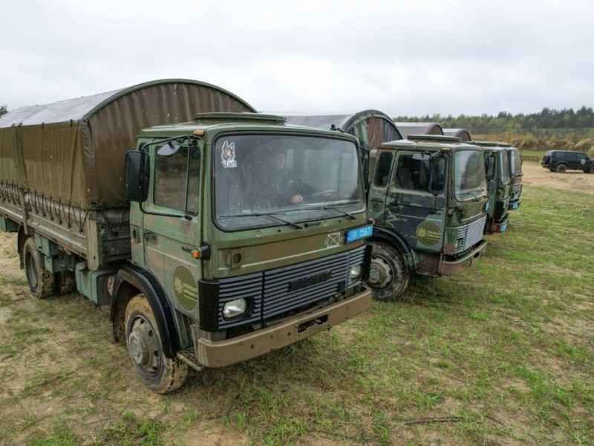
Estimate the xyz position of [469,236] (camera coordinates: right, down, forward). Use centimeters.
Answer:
(253, 20, 610)

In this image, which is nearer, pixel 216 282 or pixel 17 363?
pixel 216 282

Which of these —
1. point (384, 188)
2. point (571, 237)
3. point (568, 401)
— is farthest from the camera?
point (571, 237)

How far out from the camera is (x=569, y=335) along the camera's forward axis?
522 cm

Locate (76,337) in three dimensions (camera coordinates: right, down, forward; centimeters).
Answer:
(-255, 132, 481)

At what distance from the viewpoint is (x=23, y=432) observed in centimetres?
326

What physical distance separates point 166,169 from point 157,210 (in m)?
0.36

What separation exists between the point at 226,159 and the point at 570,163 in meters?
33.0

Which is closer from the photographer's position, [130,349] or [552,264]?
[130,349]

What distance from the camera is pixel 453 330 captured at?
5266 millimetres

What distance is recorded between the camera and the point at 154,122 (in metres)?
4.44

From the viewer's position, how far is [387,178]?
6137mm

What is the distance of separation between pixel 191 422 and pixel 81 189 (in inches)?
94.4

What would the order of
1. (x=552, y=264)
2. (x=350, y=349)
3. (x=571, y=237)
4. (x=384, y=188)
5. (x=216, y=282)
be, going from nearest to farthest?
(x=216, y=282)
(x=350, y=349)
(x=384, y=188)
(x=552, y=264)
(x=571, y=237)

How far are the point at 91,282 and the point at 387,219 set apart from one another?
397 centimetres

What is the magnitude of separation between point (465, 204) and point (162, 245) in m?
4.16

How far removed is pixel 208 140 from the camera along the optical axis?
299 centimetres

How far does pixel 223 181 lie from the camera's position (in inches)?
120

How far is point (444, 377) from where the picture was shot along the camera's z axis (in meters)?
4.17

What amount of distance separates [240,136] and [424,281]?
509 cm

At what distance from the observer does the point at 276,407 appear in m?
3.53

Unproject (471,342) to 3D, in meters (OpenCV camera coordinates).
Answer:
(2.08, 1.42, 4.96)

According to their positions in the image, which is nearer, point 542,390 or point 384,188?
point 542,390
